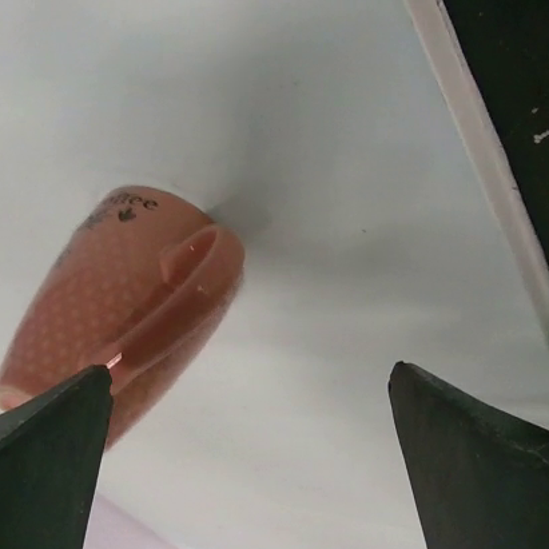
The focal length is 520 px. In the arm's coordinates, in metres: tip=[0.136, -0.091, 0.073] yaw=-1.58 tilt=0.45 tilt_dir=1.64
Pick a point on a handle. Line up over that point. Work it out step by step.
Handle: at (202, 266)
Spot straight below the gripper: (325, 238)
Offset right in the image ~ -0.028 m
Offset up in the image ~ 0.008 m (measured in the arm's xy plane; from this camera angle, the point appears below the landing spot)
Image right, in the arm's axes = (cos(yaw), sin(yaw)) = (cos(-1.58), sin(-1.58)) = (-0.009, -1.000)
Image up, in the arm's axes = (-sin(yaw), cos(yaw)) = (1.000, -0.009)
Move = offset right * image right + offset up * image up = -0.028 * (-0.009, -1.000) + 0.008 * (1.000, -0.009) = (0.008, 0.028) m
New position = tip + move = (0.136, -0.091) + (0.008, 0.028) = (0.144, -0.063) m
Length of the move = sqrt(0.008**2 + 0.028**2) = 0.029 m
Lined up before moving (within 0.02 m)? 0.029 >= 0.02, so no
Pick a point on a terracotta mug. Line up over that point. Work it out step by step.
Terracotta mug: at (139, 289)
Spot straight below the gripper: (325, 238)
Offset right in the image ~ -0.047 m
Offset up in the image ~ 0.000 m
Image right, in the arm's axes = (cos(yaw), sin(yaw)) = (cos(-1.58), sin(-1.58)) = (-0.009, -1.000)
Image up, in the arm's axes = (-sin(yaw), cos(yaw)) = (1.000, -0.009)
Move = offset right * image right + offset up * image up = -0.047 * (-0.009, -1.000) + 0.000 * (1.000, -0.009) = (0.000, 0.047) m
New position = tip + move = (0.136, -0.091) + (0.000, 0.047) = (0.136, -0.044) m
Length of the move = sqrt(0.000**2 + 0.047**2) = 0.047 m
Lined up before moving (within 0.02 m)? 0.047 >= 0.02, so no
